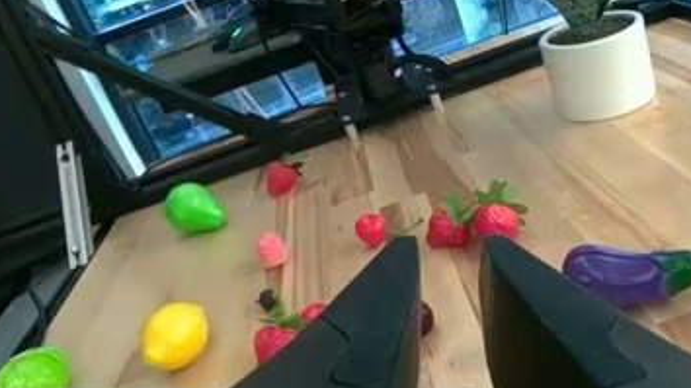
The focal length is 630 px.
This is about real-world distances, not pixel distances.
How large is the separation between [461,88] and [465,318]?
43.4cm

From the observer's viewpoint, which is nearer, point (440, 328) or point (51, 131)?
point (440, 328)

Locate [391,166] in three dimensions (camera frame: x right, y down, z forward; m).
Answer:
(0.048, -0.028, 0.639)

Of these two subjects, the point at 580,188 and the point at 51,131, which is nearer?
the point at 580,188

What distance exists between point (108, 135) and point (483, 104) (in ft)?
1.518

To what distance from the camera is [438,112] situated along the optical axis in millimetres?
738

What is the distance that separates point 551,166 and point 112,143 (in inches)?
21.57

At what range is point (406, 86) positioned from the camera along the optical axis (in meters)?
0.769

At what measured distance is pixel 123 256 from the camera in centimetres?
68.0

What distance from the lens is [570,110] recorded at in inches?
22.86

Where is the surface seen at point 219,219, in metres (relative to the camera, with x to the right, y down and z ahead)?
(-0.123, 0.024, 0.648)

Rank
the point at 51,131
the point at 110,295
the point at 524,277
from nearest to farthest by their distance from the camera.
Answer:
the point at 524,277
the point at 110,295
the point at 51,131

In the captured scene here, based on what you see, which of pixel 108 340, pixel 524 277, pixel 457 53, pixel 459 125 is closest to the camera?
pixel 524 277

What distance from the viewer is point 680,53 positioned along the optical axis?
63.7 cm

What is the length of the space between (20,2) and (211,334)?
45.1 cm

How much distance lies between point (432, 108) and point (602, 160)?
0.282 meters

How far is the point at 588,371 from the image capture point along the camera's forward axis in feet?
0.200

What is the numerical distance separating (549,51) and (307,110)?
0.366 m

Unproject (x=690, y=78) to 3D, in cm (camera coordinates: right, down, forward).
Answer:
(32.9, -10.9, 57.3)

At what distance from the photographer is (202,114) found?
0.766 m

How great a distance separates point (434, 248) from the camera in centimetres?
47.5

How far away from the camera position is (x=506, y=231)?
0.433 m

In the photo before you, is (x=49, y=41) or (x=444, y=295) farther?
(x=49, y=41)
